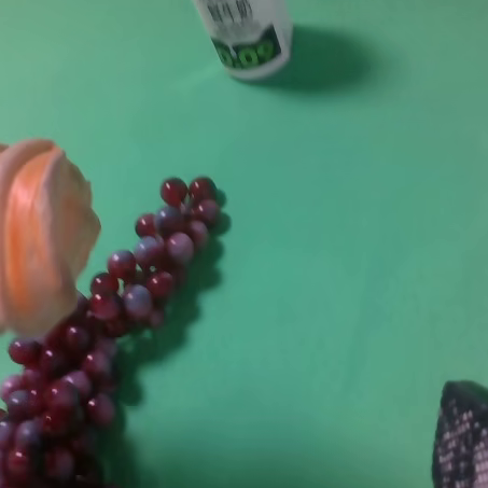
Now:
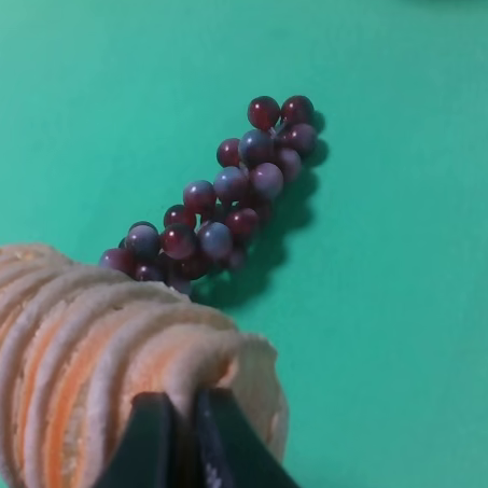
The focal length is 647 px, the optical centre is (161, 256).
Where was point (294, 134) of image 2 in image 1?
[201, 208]
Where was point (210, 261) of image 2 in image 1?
[133, 320]
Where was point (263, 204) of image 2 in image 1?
[177, 268]
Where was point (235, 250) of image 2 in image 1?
[155, 309]
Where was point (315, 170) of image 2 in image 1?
[220, 238]
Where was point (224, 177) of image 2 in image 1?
[142, 245]
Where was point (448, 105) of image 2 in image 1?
[324, 182]
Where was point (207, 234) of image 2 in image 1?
[129, 296]
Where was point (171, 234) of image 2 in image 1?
[98, 297]
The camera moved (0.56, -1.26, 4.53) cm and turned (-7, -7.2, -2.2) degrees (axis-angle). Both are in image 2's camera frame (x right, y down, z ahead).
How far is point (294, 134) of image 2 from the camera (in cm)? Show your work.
In image 1: (201, 208)
Lens distortion: small
Without the rotation = (201, 208) rotated by (7, 7.2, 2.2) degrees = (289, 129)
Parallax in x = 289 − 294 = -5 px, too small to triangulate
Depth ≈ 38.6 cm
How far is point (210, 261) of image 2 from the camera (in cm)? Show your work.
In image 1: (133, 320)
Lens distortion: small
Without the rotation = (133, 320) rotated by (7, 7.2, 2.2) degrees = (214, 241)
Parallax in y = 241 − 261 = -20 px
Pixels from centre = 241 − 256 = -15 px
Depth = (focal length × move down − pixels from centre × move ahead) / parallax = (647 × (-1.26) − (-15) × 4.53) / (-20) = (-815.22 − (-67.95)) / (-20) = -747.27 / (-20) = 37.4 cm
